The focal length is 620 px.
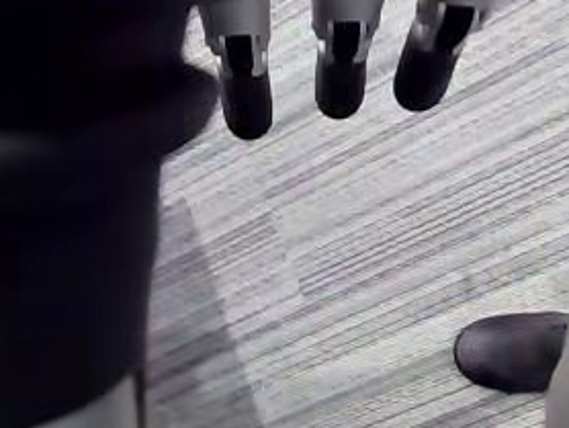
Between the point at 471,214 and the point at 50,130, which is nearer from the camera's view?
the point at 50,130

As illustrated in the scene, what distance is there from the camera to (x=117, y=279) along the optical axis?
7.0 centimetres

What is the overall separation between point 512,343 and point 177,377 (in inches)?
14.13

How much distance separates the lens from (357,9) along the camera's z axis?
0.471 ft

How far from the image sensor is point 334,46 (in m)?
0.16

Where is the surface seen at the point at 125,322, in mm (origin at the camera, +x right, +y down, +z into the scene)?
(-19, 13, 74)

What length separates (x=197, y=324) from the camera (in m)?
0.70

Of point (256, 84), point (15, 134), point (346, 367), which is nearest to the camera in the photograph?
point (15, 134)

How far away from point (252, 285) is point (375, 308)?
140mm

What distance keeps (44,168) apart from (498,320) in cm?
58.2

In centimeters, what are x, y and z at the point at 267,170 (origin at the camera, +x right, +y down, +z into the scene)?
(-2.1, -4.9, 72.3)

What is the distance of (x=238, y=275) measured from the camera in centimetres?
69.7

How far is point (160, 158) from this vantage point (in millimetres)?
69

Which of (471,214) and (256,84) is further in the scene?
(471,214)

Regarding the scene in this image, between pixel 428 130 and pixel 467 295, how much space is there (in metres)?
0.18

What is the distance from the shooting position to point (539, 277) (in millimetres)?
601

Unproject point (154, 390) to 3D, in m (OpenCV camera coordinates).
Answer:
(-0.150, 0.202, 0.691)

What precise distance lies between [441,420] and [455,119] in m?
0.31

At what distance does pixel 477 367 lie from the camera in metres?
0.58

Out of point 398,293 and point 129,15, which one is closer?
point 129,15

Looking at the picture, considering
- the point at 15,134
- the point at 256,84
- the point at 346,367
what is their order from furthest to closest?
the point at 346,367, the point at 256,84, the point at 15,134

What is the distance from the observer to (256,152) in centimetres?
73.4

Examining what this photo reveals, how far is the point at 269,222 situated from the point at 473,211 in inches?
8.70
